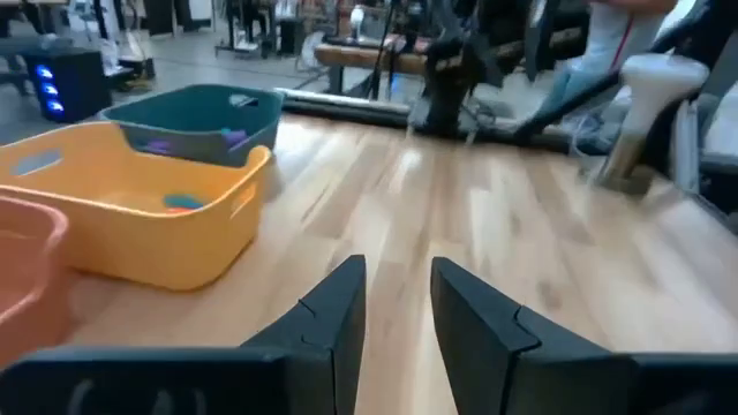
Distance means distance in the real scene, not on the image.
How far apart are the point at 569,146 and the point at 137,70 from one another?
4.216 meters

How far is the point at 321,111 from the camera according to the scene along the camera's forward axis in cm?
72.4

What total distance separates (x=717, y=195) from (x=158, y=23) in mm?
5456

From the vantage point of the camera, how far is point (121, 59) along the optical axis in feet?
11.839

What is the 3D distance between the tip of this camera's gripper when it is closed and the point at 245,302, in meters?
0.214

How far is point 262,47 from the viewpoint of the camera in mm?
4888

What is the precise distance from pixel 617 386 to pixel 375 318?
25.4 centimetres

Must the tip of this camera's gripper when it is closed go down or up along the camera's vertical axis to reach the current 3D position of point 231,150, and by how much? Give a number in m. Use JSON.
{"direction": "up", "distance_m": 0.086}

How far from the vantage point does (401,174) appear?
1.725 ft

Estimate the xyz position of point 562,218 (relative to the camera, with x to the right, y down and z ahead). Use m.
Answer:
(0.232, 0.009, 0.452)

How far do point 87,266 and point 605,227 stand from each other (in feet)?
1.720

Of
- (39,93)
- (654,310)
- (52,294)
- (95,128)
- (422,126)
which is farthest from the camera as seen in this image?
(39,93)

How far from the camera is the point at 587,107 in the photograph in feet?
2.085

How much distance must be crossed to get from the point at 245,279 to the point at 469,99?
539 mm

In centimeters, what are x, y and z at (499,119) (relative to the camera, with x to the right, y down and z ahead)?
(24.8, -17.7, 71.9)

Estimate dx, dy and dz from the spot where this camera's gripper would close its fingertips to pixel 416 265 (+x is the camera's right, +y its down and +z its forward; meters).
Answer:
(0.032, 0.032, 0.238)

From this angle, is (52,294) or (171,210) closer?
(52,294)

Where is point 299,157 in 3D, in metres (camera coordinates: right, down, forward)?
(-0.106, -0.079, 0.548)

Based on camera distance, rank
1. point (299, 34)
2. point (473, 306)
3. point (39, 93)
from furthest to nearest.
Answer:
1. point (299, 34)
2. point (39, 93)
3. point (473, 306)

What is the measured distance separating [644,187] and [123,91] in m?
4.237

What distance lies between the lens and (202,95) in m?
0.546

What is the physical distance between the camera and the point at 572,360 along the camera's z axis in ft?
0.154

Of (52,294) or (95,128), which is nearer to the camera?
(52,294)

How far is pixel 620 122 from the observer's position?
581 mm

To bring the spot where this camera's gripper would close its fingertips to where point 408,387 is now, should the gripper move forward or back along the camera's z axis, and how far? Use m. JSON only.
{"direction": "forward", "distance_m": 0.126}

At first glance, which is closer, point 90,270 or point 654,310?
point 90,270

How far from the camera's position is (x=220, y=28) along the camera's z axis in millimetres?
4871
